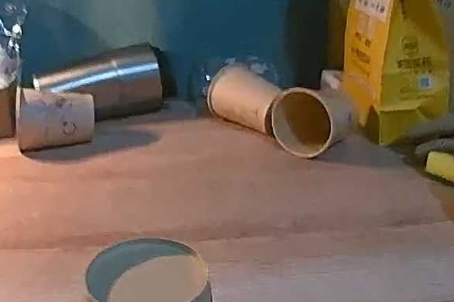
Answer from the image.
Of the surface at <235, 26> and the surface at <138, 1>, the surface at <235, 26> is lower.
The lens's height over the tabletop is 20.8 cm.
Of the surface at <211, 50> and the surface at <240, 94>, the surface at <211, 50> is higher.
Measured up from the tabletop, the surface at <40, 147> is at 0.0 cm.
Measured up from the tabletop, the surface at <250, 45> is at 7.3 cm.
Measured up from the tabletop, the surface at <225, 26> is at 10.2 cm.
